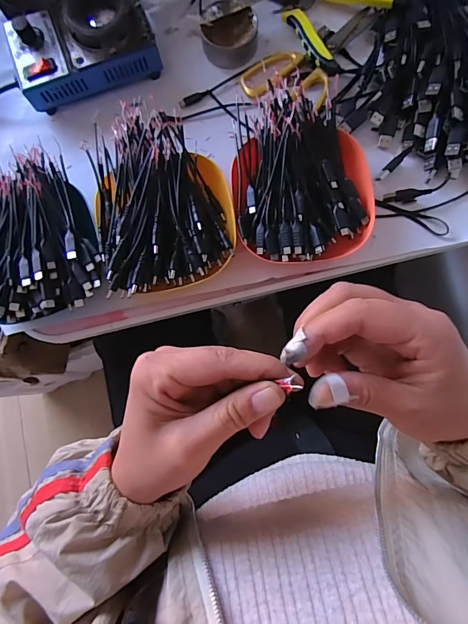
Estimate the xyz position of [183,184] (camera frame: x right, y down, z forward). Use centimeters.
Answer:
(-4.9, -12.4, 38.0)

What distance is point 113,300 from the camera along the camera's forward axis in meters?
0.372

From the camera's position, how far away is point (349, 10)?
43.9 cm

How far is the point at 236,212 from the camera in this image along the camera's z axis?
380 millimetres

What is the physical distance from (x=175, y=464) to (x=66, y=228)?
0.273 meters

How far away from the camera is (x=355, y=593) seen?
7.90 inches

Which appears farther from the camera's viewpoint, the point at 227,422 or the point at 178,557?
the point at 178,557

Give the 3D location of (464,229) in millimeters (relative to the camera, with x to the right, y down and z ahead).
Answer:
(240, -86, 390)

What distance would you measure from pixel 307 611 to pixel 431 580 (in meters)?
0.066

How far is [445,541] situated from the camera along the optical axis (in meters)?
0.203

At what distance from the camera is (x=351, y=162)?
38.2 centimetres

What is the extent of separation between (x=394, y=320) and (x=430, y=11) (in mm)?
410

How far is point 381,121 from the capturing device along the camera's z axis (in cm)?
40.7

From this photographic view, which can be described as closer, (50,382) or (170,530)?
(170,530)

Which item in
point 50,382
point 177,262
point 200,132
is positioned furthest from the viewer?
point 50,382

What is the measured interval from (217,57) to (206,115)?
70 millimetres

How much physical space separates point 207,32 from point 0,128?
256 millimetres

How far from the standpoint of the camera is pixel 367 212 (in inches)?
14.82

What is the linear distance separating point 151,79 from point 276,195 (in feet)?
0.731

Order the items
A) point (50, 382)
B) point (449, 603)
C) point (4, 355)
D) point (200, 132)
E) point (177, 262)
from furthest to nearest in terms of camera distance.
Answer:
1. point (50, 382)
2. point (4, 355)
3. point (200, 132)
4. point (177, 262)
5. point (449, 603)

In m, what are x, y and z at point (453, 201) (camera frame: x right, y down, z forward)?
(0.233, -0.117, 0.397)

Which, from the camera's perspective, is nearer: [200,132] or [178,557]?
[178,557]

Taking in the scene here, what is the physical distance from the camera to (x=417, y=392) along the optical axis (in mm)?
200
